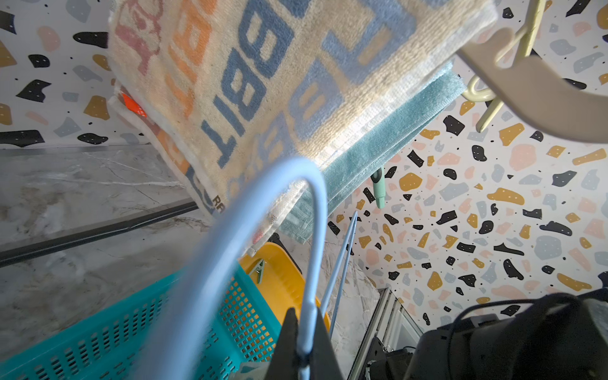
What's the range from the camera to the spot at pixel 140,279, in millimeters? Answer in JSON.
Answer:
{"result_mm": 372}
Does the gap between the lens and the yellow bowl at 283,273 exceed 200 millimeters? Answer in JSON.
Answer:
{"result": true}
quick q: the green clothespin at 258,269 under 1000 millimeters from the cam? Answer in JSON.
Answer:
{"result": true}
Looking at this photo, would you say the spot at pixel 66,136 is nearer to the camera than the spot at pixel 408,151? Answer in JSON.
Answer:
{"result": true}
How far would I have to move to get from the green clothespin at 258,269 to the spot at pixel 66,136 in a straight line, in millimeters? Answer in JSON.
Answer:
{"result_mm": 460}
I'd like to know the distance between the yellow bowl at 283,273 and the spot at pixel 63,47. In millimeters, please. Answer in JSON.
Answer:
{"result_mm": 540}
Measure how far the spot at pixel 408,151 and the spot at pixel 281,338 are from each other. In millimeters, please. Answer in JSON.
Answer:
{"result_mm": 688}
